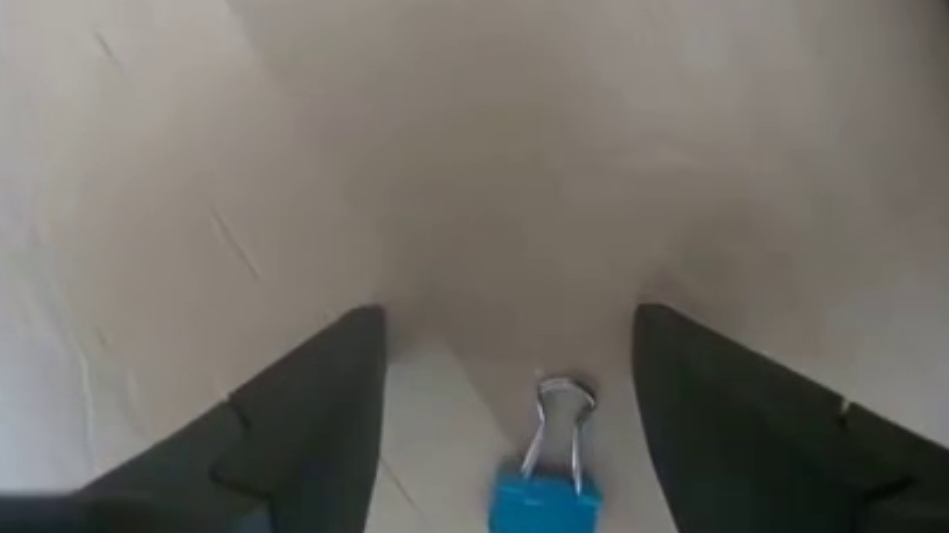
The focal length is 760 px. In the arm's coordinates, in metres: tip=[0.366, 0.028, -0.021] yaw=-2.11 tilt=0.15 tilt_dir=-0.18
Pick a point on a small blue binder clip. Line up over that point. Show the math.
Small blue binder clip: pixel (543, 492)
Spot straight below the gripper: (520, 353)
Gap right in the picture ~ 0.003 m
Gap up in the picture ~ -0.017 m
Picture right, in the arm's axes = (cos(yaw), sin(yaw)) = (cos(-2.11), sin(-2.11)) = (-0.513, -0.858)
Picture up, in the arm's axes = (-sin(yaw), cos(yaw)) = (0.858, -0.513)
Move = gap right * picture right + gap up * picture up = 0.003 * (-0.513, -0.858) + (-0.017) * (0.858, -0.513) = (-0.016, 0.006) m
Target = tip + move = (0.366, 0.028) + (-0.016, 0.006) = (0.350, 0.034) m
Length of the move = sqrt((-0.016)**2 + 0.006**2) = 0.017 m
Lined up before the move (within 0.02 m)? 0.017 < 0.02, so yes
